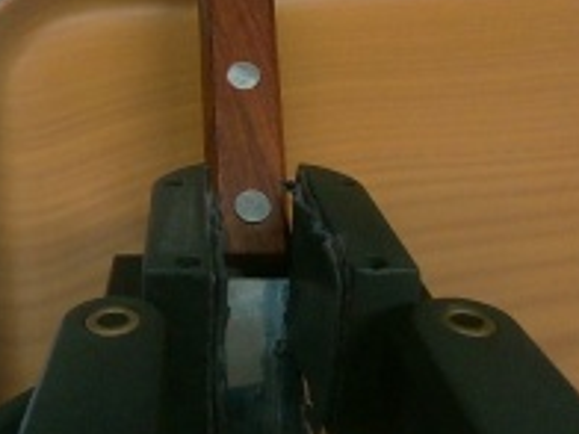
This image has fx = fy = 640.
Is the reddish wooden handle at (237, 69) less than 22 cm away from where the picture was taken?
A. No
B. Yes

B

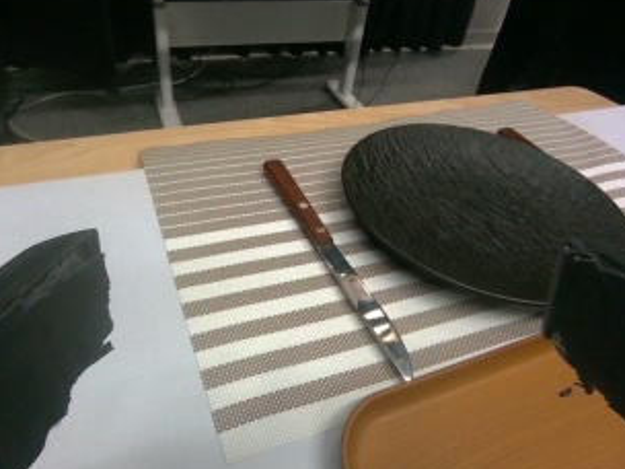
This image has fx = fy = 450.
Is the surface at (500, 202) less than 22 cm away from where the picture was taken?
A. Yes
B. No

B

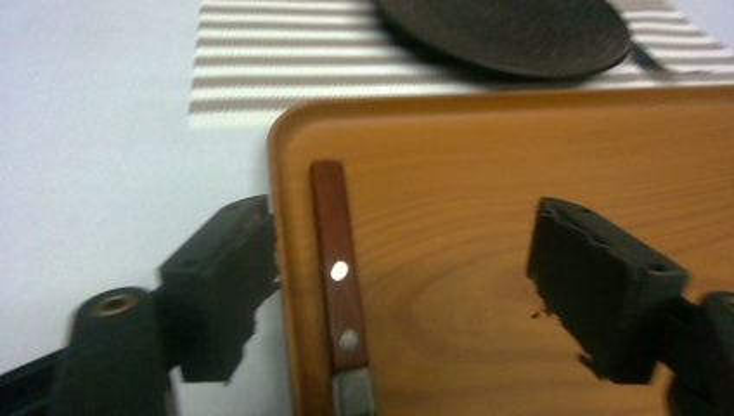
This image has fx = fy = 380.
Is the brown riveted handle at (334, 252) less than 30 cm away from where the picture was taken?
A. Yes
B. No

A

